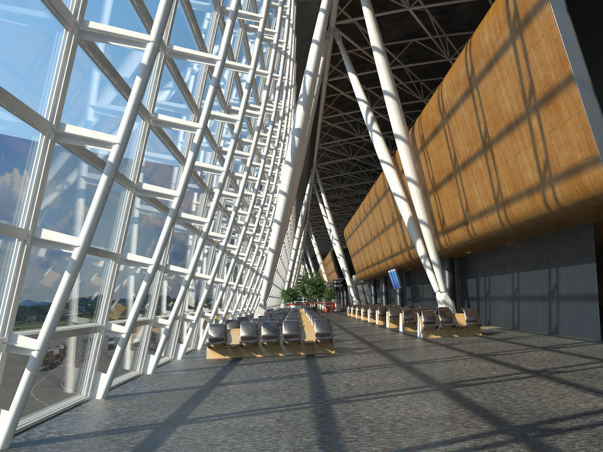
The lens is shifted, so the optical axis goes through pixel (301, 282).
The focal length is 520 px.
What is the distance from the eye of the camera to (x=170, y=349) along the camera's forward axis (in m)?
13.2

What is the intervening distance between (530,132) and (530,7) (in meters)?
2.58

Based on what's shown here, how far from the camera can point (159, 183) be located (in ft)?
31.2

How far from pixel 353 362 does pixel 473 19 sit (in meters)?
28.3

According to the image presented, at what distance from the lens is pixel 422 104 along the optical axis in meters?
44.8

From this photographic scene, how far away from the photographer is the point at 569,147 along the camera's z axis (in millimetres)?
10487

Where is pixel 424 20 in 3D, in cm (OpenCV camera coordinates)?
(723, -1544, 3057)

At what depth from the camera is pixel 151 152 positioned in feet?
28.5

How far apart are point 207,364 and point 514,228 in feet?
30.0

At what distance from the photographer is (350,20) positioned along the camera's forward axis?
83.0 feet

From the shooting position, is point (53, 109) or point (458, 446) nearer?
point (458, 446)

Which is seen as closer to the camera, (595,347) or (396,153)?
(595,347)

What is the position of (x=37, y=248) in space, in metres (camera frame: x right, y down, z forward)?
(-2.89, -0.37, 5.69)

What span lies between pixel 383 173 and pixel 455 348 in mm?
16106

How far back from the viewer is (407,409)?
20.3ft

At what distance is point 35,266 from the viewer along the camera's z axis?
5721mm

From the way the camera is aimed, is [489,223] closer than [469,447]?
No

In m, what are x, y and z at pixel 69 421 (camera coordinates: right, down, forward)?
(-2.88, 1.72, 6.44)

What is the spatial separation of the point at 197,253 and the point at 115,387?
124 inches

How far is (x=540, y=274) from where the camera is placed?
53.5ft

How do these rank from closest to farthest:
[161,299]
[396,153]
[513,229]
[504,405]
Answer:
1. [504,405]
2. [161,299]
3. [513,229]
4. [396,153]

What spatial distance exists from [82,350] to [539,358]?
841 centimetres

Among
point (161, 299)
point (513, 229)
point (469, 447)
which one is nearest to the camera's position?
point (469, 447)
